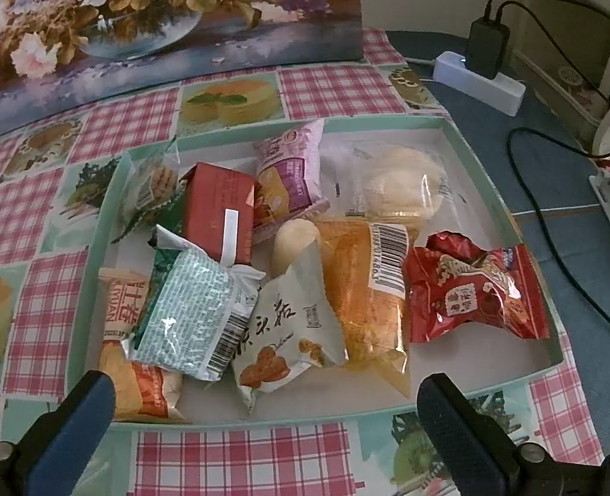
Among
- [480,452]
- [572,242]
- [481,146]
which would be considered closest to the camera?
[480,452]

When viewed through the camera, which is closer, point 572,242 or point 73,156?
point 572,242

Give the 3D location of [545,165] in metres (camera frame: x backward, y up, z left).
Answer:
(-0.314, 0.088, -0.253)

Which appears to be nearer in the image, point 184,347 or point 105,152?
point 184,347

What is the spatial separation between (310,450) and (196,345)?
3.33 inches

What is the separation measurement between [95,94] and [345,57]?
335mm

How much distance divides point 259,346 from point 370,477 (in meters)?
0.095

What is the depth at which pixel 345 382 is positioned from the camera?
0.197 meters

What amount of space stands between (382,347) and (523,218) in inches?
7.65

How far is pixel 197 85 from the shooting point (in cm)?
40.6

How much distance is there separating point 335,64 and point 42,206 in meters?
0.379

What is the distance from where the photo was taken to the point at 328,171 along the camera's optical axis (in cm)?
29.4

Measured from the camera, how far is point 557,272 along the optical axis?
0.239 m

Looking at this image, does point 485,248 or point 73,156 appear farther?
point 73,156

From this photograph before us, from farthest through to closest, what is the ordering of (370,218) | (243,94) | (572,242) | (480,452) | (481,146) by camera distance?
(243,94) → (481,146) → (572,242) → (370,218) → (480,452)

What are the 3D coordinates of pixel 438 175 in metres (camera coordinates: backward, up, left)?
(-0.238, 0.050, -0.093)

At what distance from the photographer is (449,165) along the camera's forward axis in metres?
0.289

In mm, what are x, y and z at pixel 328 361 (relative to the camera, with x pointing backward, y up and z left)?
(-152, -49, -11)

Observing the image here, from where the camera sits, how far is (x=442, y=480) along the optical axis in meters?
0.159

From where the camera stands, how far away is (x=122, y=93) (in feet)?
1.359

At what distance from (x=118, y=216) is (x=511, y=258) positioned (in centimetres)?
28.6

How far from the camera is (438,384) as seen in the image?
93 millimetres

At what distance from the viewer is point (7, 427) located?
0.552 ft
